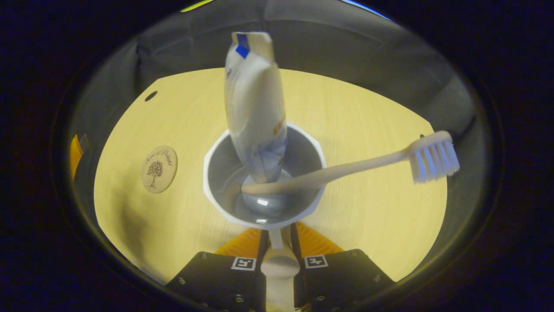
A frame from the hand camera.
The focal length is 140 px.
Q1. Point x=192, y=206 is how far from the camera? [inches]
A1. 6.2 in

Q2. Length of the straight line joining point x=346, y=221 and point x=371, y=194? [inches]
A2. 2.4 in

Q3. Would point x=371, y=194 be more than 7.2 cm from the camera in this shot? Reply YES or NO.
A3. YES

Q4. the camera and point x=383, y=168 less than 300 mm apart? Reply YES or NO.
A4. YES

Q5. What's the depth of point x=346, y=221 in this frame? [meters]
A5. 0.157 m

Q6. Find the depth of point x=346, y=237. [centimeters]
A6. 14.7 cm

